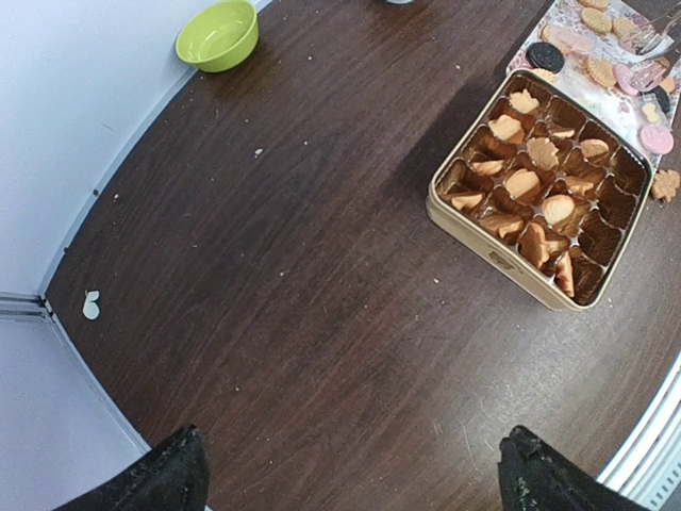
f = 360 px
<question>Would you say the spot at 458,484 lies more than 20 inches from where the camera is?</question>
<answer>No</answer>
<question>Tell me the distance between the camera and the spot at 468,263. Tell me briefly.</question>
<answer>Estimated at 13.1 inches.</answer>
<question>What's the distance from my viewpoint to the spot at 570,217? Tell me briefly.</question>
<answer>Around 11.3 inches.</answer>
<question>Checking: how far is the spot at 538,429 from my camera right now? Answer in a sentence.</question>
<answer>It's 11.8 inches away.</answer>
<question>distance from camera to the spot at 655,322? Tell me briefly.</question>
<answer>11.6 inches, roughly.</answer>
